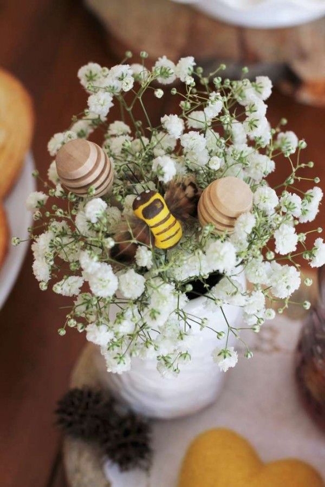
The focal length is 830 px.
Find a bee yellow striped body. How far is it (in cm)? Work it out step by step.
Pixel: (158, 219)
Opposite edges: (141, 193), (175, 245)
Span in pixels = √((175 − 141)² + (245 − 193)²) = 62 px
Actual span ≈ 3.1 cm
Distance = focal length × actual span ÷ span in pixels = 830 × 3.1 ÷ 62 = 41.5 cm
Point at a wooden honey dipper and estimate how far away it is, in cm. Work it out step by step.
Pixel: (84, 168)
Opposite edges: (61, 147), (110, 190)
Span in pixels = √((110 − 61)² + (190 − 147)²) = 65 px
Actual span ≈ 3.3 cm
Distance = focal length × actual span ÷ span in pixels = 830 × 3.3 ÷ 65 = 42.1 cm
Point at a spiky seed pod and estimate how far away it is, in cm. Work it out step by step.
Pixel: (127, 441)
Opposite edges: (111, 417), (143, 469)
Span in pixels = √((143 − 111)² + (469 − 417)²) = 61 px
Actual span ≈ 4.0 cm
Distance = focal length × actual span ÷ span in pixels = 830 × 4.0 ÷ 61 = 54.4 cm
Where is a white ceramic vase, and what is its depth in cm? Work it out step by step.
Pixel: (189, 378)
Opposite edges: (130, 407), (241, 315)
Span in pixels = √((241 − 130)² + (407 − 315)²) = 144 px
Actual span ≈ 9.1 cm
Distance = focal length × actual span ÷ span in pixels = 830 × 9.1 ÷ 144 = 52.5 cm
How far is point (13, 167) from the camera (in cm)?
66.7
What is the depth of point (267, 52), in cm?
71.7
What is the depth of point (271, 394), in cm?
59.3
